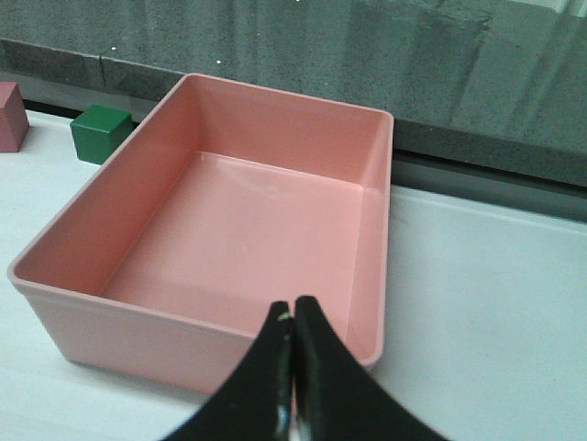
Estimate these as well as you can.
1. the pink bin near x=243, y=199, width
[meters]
around 0.240 m
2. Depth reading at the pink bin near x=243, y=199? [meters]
around 0.514 m
